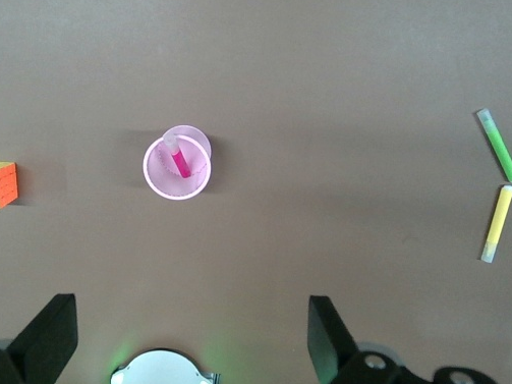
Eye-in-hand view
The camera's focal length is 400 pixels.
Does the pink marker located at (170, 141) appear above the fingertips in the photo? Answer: Yes.
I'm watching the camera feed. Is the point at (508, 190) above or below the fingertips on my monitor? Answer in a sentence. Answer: The point at (508, 190) appears above the fingertips in the photo.
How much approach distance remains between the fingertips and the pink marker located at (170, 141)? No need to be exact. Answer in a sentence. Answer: In the gripper's forward direction, the gap from the tips to the pink marker located at (170, 141) measures 35 centimeters.
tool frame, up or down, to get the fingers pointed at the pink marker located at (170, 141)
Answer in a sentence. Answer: For pointing at the pink marker located at (170, 141), the required vertical shift in gripper coordinates is up.
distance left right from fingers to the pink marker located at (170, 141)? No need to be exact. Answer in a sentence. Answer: The off-center distance of the pink marker located at (170, 141) from the gripper centerline is 5 centimeters left.
